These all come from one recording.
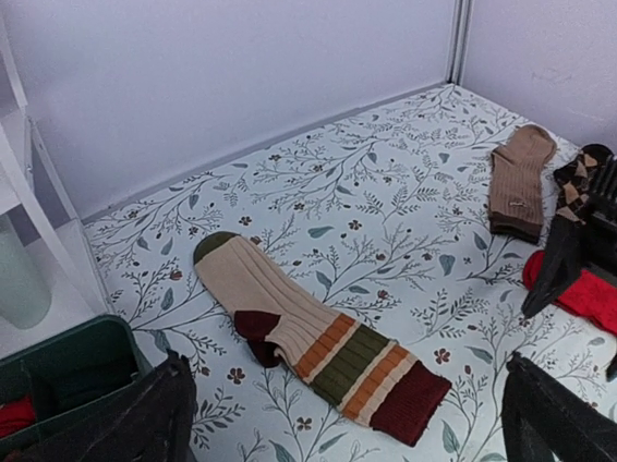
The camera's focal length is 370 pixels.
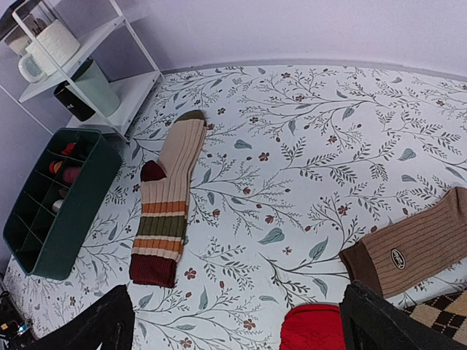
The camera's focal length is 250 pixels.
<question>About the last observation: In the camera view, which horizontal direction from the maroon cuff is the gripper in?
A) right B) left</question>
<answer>A</answer>
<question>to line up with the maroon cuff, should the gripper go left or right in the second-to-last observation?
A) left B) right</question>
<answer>B</answer>
